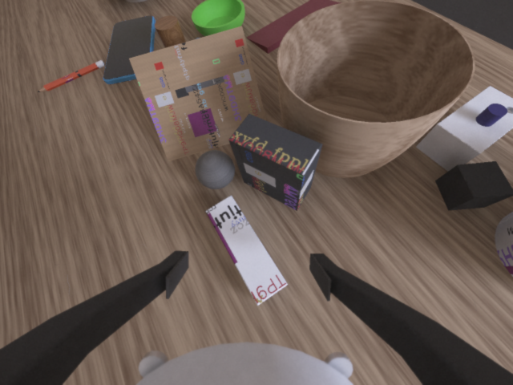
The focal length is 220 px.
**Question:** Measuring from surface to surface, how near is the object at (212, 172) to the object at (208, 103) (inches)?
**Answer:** 1.1 inches

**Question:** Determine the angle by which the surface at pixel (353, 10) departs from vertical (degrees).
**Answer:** 0 deg

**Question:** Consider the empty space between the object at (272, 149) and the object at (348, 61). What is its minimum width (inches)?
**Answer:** 0.3 inches

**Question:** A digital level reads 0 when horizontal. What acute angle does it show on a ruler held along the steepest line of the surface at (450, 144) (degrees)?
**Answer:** 90 deg

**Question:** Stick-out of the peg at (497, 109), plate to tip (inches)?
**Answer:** 0.5 inches

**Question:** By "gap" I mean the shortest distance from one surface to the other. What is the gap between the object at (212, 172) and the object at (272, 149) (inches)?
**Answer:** 0.3 inches

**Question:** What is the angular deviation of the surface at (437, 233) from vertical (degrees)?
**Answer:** 90 deg

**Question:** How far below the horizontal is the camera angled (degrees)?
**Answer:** 65 deg

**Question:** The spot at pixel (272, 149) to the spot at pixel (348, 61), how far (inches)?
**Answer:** 6.3 inches

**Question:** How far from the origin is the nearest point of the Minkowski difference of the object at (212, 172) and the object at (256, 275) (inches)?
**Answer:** 0.7 inches

